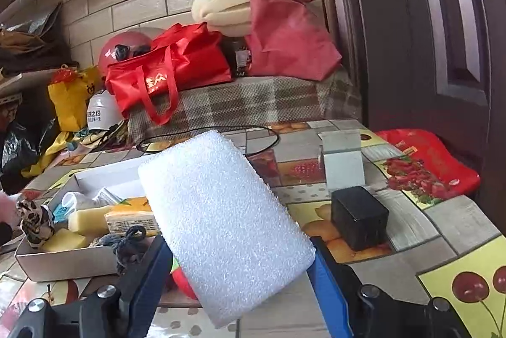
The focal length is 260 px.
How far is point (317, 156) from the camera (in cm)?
44.5
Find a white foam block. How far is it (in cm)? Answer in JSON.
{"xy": [221, 220], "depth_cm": 10.7}
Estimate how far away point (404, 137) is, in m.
0.64
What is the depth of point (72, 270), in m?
0.22
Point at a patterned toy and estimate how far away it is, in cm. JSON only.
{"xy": [36, 220], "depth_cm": 23.2}
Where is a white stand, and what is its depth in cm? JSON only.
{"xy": [343, 161], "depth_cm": 33.4}
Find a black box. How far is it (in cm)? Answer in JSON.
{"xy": [359, 218], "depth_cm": 21.7}
